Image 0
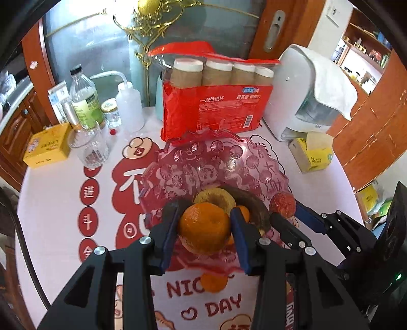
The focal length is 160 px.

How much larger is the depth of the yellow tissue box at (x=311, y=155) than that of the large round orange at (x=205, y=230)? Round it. About 11 inches.
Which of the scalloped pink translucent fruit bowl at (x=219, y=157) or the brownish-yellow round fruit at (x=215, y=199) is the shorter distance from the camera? The brownish-yellow round fruit.
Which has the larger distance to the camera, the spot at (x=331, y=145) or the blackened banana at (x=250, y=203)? The spot at (x=331, y=145).
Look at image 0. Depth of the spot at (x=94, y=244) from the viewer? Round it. About 9 inches.
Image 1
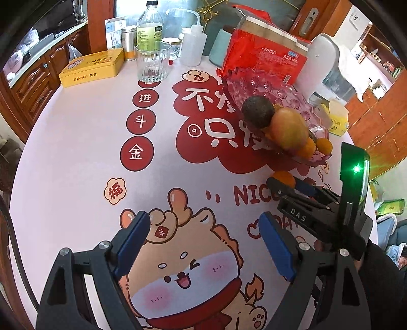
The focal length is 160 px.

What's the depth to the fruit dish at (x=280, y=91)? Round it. About 13 inches.
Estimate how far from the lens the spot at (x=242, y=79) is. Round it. About 12 inches.
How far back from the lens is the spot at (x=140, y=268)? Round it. About 6 inches.
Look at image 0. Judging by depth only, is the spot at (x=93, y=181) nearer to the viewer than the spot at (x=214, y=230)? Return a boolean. False
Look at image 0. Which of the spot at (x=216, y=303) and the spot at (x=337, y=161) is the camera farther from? The spot at (x=337, y=161).
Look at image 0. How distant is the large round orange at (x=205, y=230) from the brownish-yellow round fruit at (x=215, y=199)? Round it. About 6 inches.
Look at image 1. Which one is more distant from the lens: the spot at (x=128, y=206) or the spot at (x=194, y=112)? The spot at (x=194, y=112).
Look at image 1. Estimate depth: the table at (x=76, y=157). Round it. About 8 inches.
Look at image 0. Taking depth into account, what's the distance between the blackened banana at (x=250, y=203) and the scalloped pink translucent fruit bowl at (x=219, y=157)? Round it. About 5 inches.
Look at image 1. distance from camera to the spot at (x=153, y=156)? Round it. About 9 inches.
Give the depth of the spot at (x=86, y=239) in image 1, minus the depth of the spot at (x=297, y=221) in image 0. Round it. -6 inches.
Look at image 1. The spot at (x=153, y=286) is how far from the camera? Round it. About 6 inches.
